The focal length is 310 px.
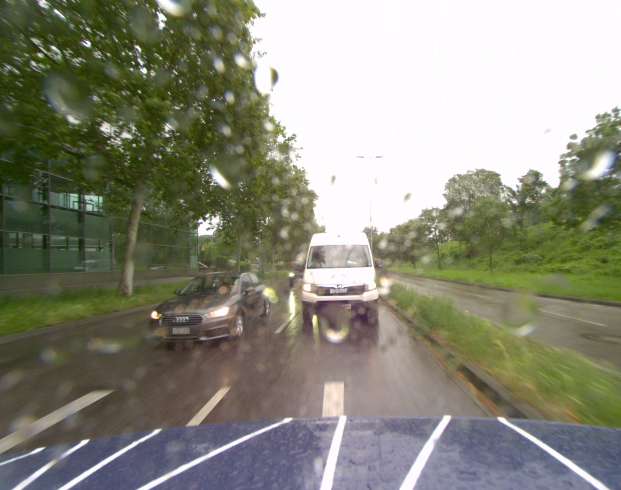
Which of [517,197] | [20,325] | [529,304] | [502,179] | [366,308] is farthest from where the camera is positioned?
[502,179]

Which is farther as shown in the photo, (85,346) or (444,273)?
(444,273)

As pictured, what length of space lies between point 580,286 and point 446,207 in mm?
32880

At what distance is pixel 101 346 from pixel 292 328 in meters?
4.25

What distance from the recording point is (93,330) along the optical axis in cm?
973

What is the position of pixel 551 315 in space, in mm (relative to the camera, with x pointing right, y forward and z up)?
(7792, 9002, -2268)

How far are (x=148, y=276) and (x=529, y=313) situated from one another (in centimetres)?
3139

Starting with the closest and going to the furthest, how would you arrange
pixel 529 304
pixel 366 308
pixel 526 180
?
1. pixel 366 308
2. pixel 529 304
3. pixel 526 180

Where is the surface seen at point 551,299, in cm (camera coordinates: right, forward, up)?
(1135, 1315, -253)

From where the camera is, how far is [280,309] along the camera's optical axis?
11.3 meters

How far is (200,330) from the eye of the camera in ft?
18.9

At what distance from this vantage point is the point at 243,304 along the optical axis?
23.4 feet

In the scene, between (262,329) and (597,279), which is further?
(597,279)

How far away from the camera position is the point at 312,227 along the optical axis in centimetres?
4139

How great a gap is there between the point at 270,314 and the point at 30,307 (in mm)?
8692

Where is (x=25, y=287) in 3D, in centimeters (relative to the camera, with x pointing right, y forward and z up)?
(-1644, 2000, -256)

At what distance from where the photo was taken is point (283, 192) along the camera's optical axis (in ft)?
99.1

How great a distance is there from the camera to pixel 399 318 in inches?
286

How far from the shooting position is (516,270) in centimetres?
2646

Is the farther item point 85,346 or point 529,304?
point 529,304

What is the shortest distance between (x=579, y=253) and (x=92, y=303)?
3165 centimetres

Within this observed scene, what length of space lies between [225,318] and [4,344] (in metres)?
5.29

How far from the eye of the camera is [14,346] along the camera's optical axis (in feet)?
25.4
